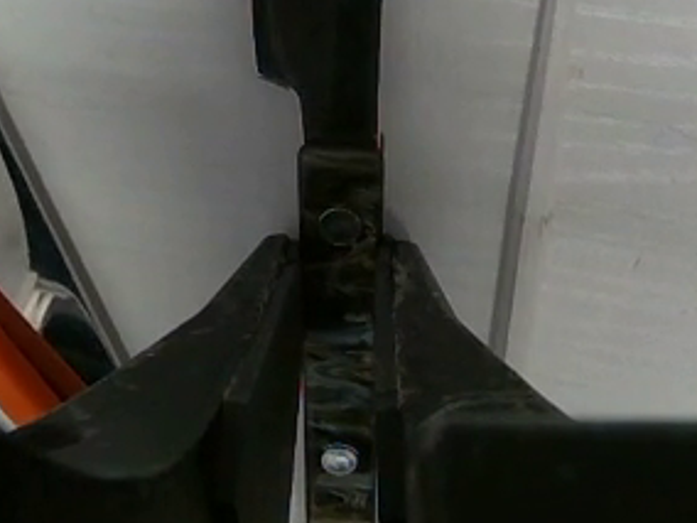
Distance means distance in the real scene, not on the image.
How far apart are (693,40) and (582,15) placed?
1.5cm

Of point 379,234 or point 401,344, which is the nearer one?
point 401,344

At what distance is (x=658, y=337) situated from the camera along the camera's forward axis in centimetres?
15.3

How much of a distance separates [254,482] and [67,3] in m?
0.07

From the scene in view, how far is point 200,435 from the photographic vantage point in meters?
0.07

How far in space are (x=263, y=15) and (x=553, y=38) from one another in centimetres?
3.9

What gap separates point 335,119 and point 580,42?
0.114 feet

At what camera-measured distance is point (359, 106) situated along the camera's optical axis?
129mm

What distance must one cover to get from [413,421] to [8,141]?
89 mm

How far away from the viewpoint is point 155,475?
5.7 centimetres

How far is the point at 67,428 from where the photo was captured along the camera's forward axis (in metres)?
0.08

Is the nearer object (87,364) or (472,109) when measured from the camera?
(472,109)

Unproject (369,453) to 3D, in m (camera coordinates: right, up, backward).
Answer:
(0.004, -0.031, -0.161)

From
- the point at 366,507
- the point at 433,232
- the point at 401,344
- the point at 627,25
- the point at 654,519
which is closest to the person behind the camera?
the point at 654,519

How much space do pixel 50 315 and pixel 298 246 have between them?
0.05 metres

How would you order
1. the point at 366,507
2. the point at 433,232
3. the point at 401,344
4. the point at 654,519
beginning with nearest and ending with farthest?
the point at 654,519, the point at 401,344, the point at 433,232, the point at 366,507

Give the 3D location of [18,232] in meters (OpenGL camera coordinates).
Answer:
(-0.051, 0.005, -0.152)

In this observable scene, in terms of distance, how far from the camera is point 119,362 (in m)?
0.16

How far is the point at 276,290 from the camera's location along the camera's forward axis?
0.12 metres

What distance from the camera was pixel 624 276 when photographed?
0.15m

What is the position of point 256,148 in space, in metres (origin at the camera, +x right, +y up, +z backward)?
(-0.013, 0.017, -0.140)

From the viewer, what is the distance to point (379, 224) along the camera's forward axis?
5.44 inches
